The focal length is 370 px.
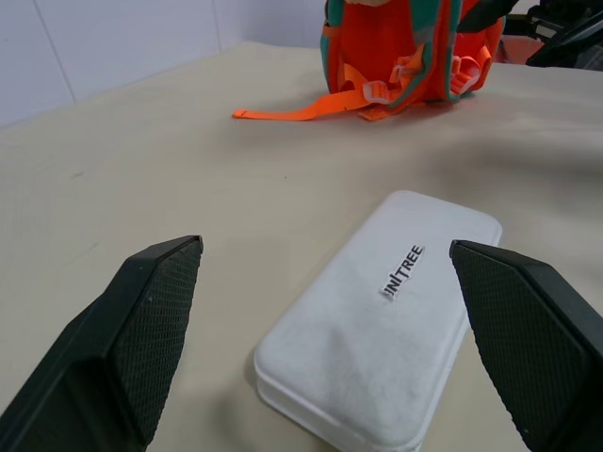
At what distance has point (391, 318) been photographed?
17.2 centimetres

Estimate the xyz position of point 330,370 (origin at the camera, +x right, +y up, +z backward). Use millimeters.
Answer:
(12, -59, -151)

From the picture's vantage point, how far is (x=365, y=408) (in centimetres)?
13.8

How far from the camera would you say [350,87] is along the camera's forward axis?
0.436 m

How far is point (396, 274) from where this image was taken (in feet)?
0.647

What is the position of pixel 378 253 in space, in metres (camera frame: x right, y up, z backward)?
(0.043, -0.015, -0.211)

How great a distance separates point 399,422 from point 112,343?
11.3 cm

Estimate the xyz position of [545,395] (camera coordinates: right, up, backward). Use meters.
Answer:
(0.043, -0.030, -0.064)

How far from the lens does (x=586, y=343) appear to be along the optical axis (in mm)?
58

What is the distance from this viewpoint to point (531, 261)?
0.253 feet

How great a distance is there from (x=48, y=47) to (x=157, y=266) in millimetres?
580

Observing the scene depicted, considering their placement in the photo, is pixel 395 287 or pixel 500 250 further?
pixel 395 287

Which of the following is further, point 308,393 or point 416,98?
point 416,98

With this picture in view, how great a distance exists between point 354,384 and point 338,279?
60 mm

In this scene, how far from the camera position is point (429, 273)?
19.8 centimetres

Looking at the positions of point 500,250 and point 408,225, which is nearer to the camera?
point 500,250

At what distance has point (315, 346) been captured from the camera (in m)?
0.161

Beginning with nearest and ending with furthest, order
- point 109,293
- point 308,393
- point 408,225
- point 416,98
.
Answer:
point 109,293 < point 308,393 < point 408,225 < point 416,98

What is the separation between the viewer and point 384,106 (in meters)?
0.441

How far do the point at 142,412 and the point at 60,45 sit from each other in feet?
1.985

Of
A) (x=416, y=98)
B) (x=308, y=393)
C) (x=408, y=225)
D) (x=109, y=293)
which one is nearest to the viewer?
(x=109, y=293)

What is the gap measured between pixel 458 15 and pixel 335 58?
0.427 feet

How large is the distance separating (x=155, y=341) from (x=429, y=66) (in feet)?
1.286
